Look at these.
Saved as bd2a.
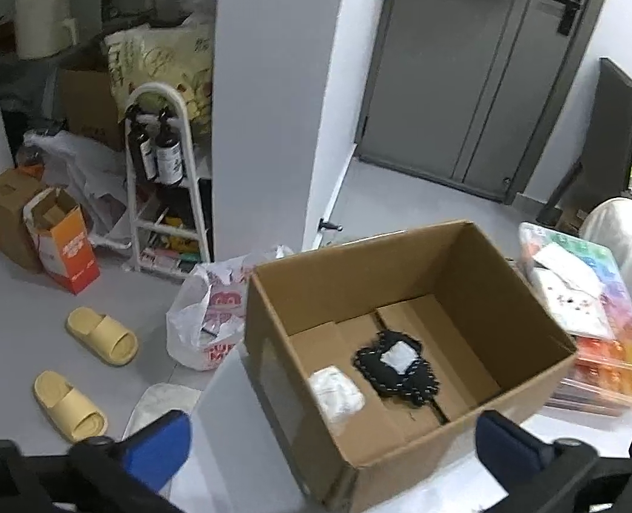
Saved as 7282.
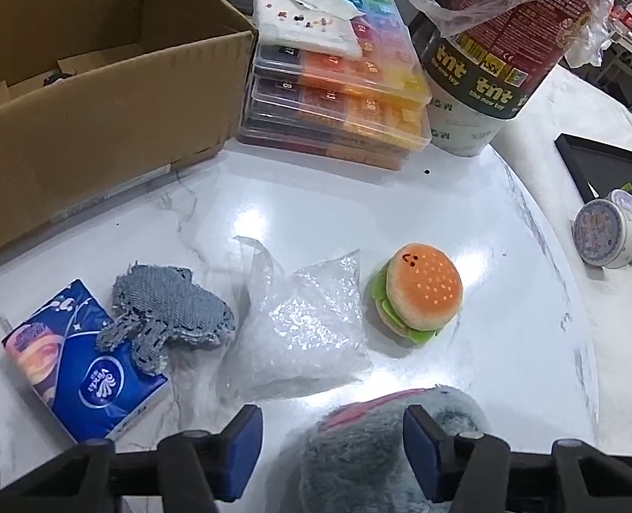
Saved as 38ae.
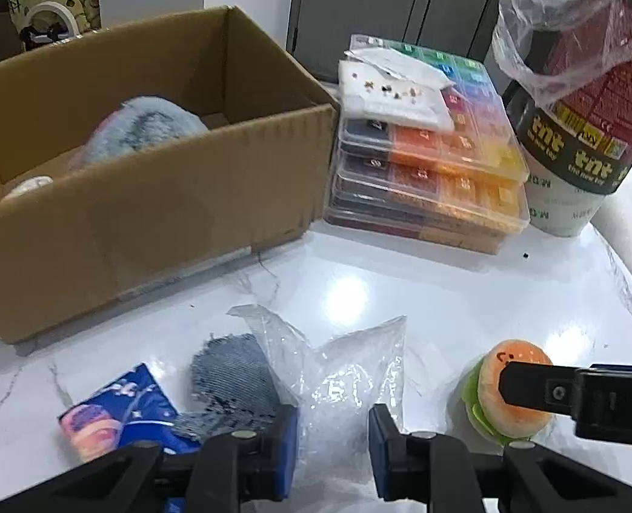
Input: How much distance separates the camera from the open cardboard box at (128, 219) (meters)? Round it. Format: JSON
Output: {"result_m": 0.2}
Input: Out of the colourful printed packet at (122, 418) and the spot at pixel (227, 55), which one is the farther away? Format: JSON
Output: {"result": "spot at pixel (227, 55)"}
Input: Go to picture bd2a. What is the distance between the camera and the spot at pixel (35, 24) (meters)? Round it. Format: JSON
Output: {"result_m": 1.3}
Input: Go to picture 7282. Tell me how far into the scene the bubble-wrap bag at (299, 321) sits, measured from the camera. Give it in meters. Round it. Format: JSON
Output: {"result_m": 0.2}
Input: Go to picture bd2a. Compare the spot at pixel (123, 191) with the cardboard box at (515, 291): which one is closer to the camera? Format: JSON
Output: {"result": "cardboard box at (515, 291)"}
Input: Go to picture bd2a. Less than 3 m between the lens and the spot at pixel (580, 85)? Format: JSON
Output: {"result": true}
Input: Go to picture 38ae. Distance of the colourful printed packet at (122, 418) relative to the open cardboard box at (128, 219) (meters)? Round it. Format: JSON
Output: {"result_m": 0.1}
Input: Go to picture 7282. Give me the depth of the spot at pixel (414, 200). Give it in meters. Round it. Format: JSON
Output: {"result_m": 0.3}
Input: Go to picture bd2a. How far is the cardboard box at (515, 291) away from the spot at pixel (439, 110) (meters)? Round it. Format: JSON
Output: {"result_m": 1.6}
